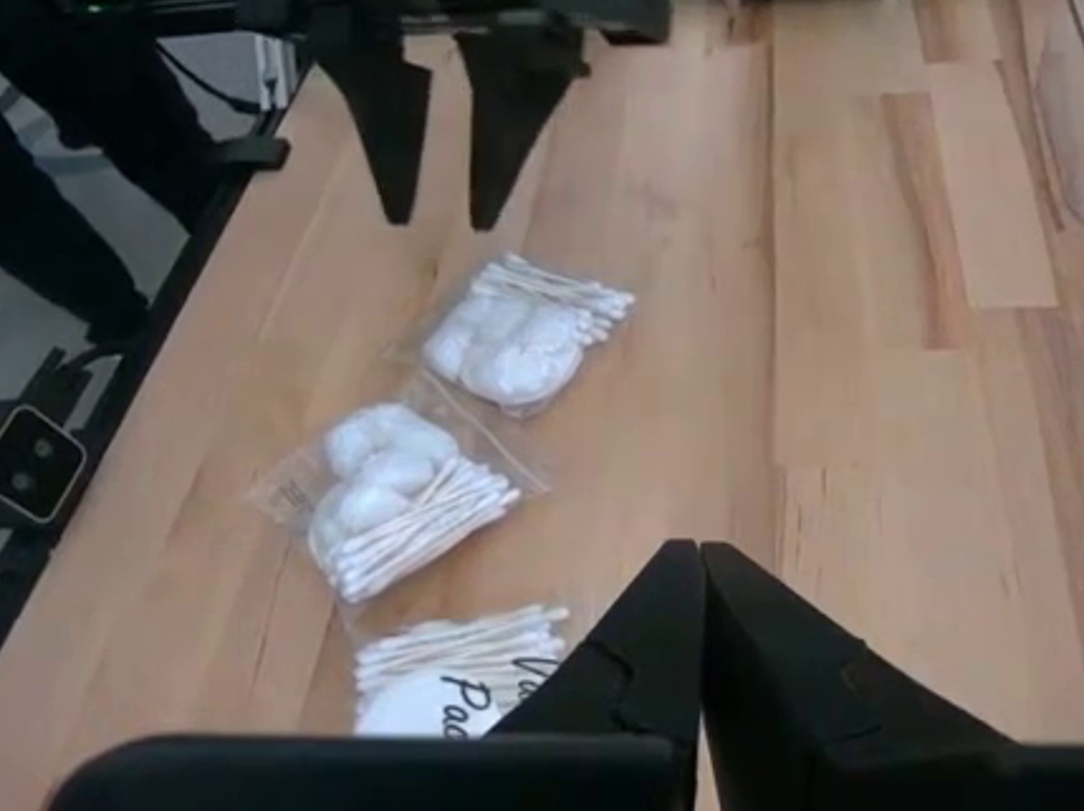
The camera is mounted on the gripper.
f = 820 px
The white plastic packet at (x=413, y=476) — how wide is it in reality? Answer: 0.097 metres
